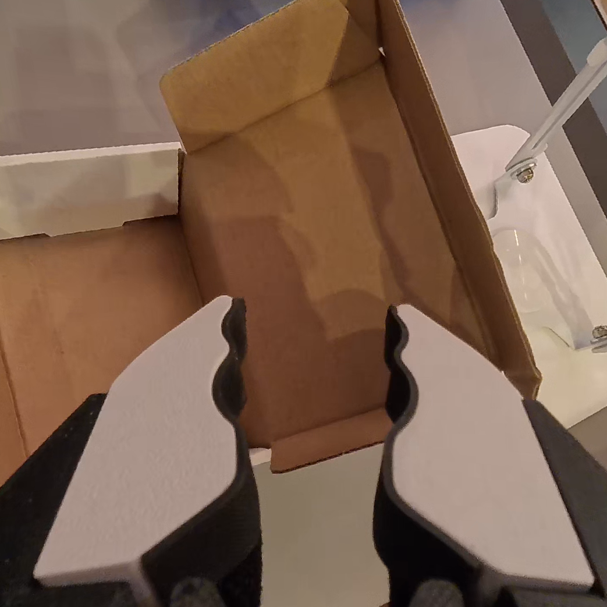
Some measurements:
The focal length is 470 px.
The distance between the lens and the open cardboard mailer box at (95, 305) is 25.3 centimeters.
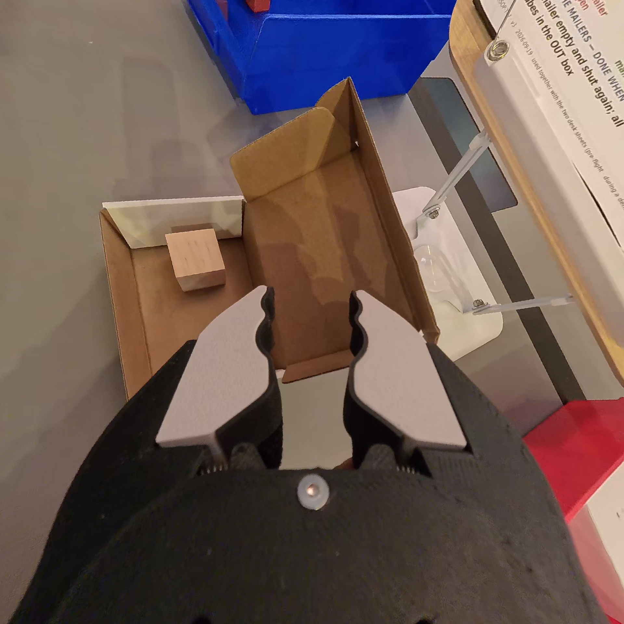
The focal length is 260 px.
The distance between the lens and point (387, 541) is 4.3 centimeters.
